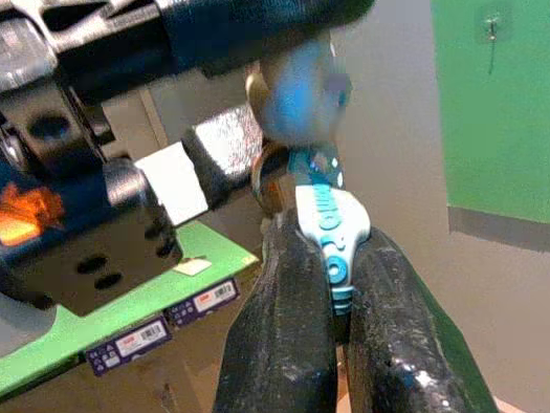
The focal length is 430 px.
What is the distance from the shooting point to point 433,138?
2.419 feet

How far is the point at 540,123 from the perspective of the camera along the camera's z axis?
571 millimetres

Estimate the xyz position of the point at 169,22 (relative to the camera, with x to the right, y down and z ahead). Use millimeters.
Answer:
(-20, -34, 80)

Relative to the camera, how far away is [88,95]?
0.09 meters

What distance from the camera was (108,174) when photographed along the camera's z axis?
0.299 ft

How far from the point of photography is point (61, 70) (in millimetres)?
78

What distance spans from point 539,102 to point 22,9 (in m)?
0.64

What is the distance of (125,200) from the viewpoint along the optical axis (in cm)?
9.1

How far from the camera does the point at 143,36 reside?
0.08 meters

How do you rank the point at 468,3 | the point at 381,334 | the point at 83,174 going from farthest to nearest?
the point at 468,3 → the point at 83,174 → the point at 381,334

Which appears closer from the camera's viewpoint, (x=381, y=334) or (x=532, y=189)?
(x=381, y=334)

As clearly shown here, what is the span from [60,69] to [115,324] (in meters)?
0.71

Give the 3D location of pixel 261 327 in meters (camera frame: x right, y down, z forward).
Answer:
(-0.002, 0.018, 0.062)

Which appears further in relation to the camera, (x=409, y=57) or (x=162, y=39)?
(x=409, y=57)

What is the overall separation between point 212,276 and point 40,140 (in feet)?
2.33

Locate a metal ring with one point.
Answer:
(264, 172)

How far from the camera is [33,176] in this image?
0.09 m

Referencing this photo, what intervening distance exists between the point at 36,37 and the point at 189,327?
0.76 m
